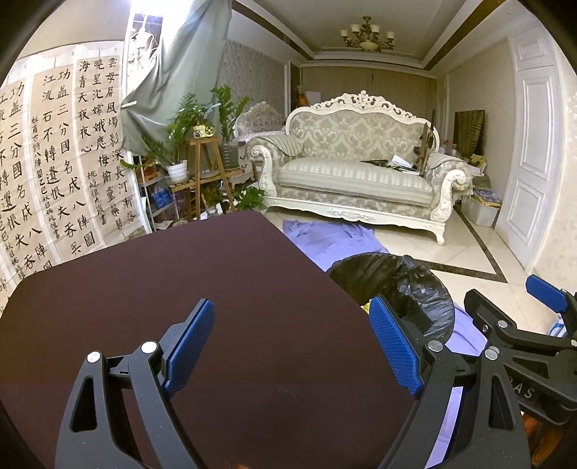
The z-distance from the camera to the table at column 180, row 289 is 28.6 cm.
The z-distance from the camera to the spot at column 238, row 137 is 288.1 cm.
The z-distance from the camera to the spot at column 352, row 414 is 14.5 cm.
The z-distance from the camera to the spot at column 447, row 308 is 32.6 cm.
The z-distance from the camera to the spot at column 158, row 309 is 24.8 cm.
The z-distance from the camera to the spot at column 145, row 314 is 23.7 cm.
